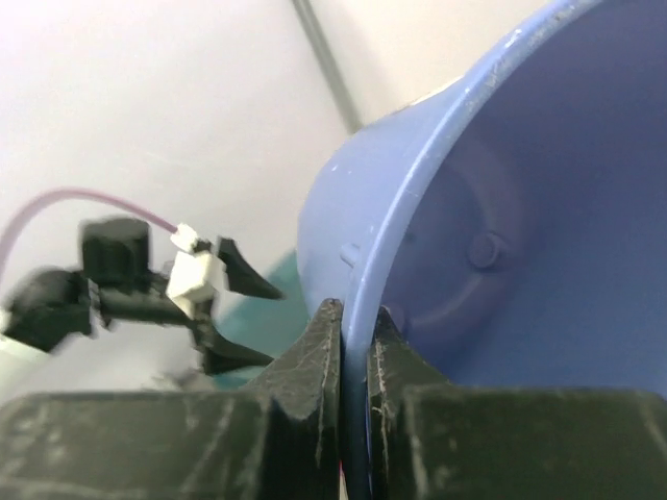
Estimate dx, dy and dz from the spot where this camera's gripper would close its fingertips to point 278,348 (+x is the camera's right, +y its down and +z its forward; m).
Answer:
(-0.103, 0.154, 0.656)

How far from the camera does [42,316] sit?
0.486 metres

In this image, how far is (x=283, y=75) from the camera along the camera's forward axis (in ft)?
3.295

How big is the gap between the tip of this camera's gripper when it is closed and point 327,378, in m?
0.066

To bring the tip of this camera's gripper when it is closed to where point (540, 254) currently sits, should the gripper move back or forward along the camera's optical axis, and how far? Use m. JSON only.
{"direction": "forward", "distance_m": 0.043}

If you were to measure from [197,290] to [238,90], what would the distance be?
59.7 cm

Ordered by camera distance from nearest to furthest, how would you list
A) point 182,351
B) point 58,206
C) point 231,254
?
point 231,254 < point 58,206 < point 182,351

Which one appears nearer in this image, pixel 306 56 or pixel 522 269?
pixel 522 269

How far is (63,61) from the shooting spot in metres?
0.748

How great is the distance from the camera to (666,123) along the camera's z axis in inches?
6.28

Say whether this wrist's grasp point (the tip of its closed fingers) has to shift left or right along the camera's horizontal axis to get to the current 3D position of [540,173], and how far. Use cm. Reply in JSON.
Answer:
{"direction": "right", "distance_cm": 7.7}

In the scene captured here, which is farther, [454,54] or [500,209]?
[454,54]

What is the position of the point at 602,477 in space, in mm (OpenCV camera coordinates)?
(18, 16, 29)

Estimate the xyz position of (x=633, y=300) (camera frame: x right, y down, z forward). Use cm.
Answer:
(12.8, 2.2, 18.2)

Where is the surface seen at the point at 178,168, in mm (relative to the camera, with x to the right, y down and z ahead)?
(-302, -160, 910)

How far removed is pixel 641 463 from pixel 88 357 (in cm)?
101.3

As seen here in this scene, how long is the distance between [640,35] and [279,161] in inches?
37.61

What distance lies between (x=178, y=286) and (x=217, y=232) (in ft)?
1.794

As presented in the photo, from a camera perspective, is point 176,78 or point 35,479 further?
point 176,78

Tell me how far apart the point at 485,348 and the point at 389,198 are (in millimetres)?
122

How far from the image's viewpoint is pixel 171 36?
0.838 m

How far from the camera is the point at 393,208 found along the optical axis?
9.7 cm

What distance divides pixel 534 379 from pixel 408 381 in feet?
0.446

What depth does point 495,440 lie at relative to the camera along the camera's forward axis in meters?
0.031

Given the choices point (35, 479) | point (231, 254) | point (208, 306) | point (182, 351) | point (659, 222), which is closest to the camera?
point (35, 479)

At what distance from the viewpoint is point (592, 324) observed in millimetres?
187

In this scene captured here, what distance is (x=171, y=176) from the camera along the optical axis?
2.973 feet
